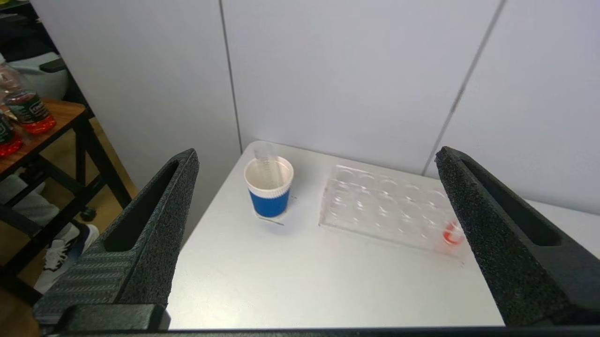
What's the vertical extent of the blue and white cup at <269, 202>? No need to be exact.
9 cm

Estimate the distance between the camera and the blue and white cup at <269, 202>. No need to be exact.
50 cm

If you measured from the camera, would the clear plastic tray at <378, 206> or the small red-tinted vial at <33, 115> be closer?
the clear plastic tray

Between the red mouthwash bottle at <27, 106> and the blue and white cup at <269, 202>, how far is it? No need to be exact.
61 cm

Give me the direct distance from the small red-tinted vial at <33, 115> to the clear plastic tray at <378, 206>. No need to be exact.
79 cm

